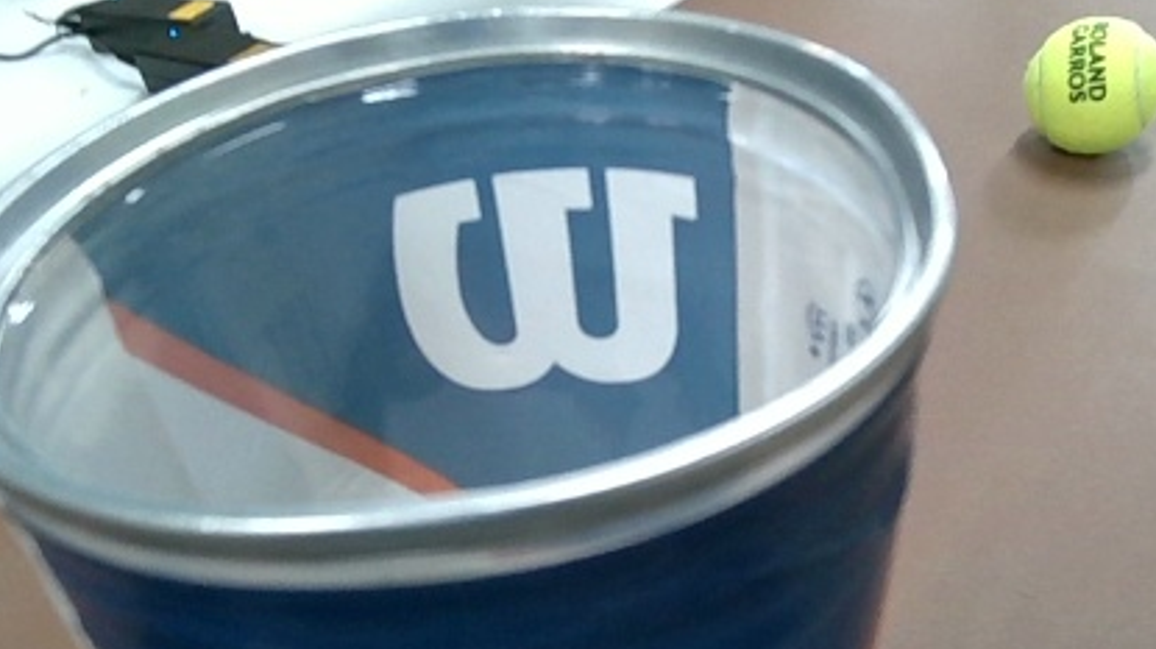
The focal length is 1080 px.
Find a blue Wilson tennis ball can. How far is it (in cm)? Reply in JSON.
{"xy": [469, 566], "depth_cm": 6.7}
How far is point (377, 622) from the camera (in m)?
0.068
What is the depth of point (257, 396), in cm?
13.3
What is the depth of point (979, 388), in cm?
42.4
